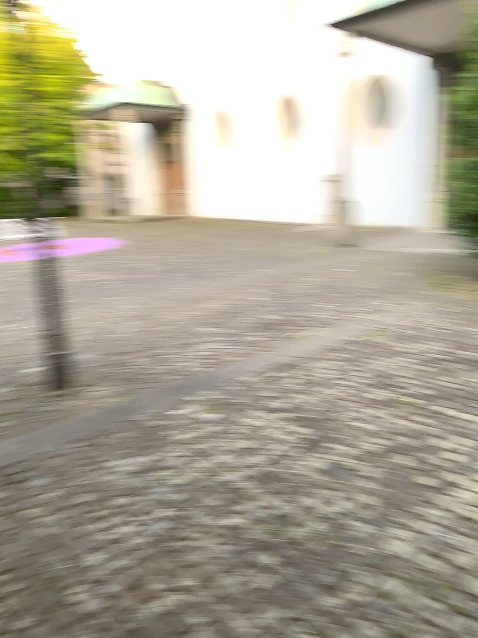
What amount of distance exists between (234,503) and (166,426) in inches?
40.6

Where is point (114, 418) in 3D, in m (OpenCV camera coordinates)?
(-0.85, 0.69, 3.61)

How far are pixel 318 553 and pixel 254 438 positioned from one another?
1.08m

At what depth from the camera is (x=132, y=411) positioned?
147 inches

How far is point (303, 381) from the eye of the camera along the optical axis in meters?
4.07

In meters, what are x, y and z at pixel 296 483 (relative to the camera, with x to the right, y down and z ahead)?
(0.28, 0.84, 2.67)

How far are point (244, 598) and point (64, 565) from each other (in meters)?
0.78

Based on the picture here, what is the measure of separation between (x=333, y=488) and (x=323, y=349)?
2.26m

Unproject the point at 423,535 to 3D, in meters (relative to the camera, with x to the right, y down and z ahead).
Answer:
(0.77, 0.92, 2.22)

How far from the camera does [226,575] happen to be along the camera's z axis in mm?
2062

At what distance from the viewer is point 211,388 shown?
407cm

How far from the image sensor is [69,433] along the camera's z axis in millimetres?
3422

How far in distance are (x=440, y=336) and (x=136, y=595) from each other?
3.76 meters

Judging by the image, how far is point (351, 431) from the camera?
320cm

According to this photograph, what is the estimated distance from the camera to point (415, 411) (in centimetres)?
341

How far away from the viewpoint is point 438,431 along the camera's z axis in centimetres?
312

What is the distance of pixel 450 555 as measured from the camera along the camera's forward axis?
2102mm

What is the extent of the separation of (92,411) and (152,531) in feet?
5.21
